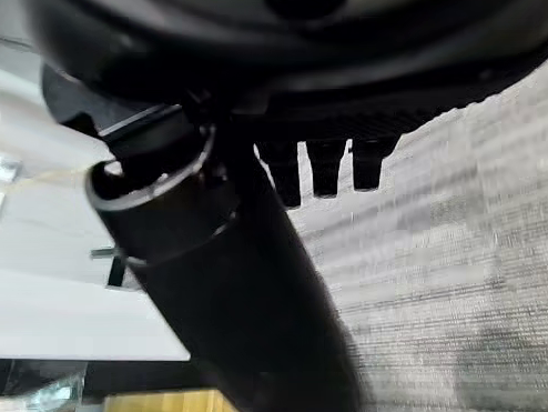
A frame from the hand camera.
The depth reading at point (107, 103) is 6 cm.
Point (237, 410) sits 7 cm from the camera.
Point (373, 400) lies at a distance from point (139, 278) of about 31 cm.
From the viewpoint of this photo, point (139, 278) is 6 cm away.
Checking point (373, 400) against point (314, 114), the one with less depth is point (314, 114).
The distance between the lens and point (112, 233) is 6 cm.
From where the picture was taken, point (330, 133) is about 7 cm away.
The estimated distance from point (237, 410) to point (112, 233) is 5 cm.
